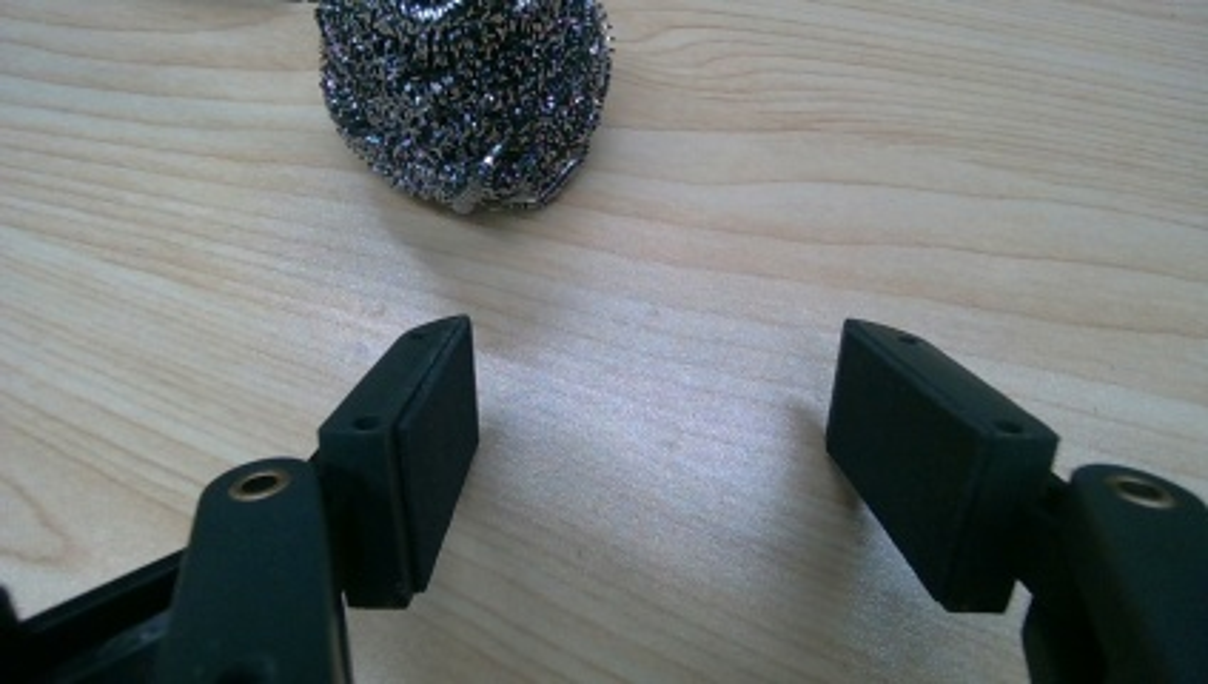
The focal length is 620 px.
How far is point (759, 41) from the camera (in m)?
0.162
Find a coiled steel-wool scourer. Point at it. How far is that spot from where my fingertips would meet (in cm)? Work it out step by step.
Where the fingertips would meet: at (651, 377), depth ≈ 11.2 cm
Coiled steel-wool scourer: at (462, 78), depth ≈ 10.0 cm
Forward = object depth - fingertip depth = 10.0 - 11.2 = -1.2 cm
Right of the fingertips ≈ -3.2 cm
Down from the fingertips ≈ -4.9 cm
Straight-line distance = √(forward² + right² + down²) = √((-1.2)² + (-3.2)² + (-4.9)²) = 6.0 cm
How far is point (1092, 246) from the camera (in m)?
0.132
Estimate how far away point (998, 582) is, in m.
0.068
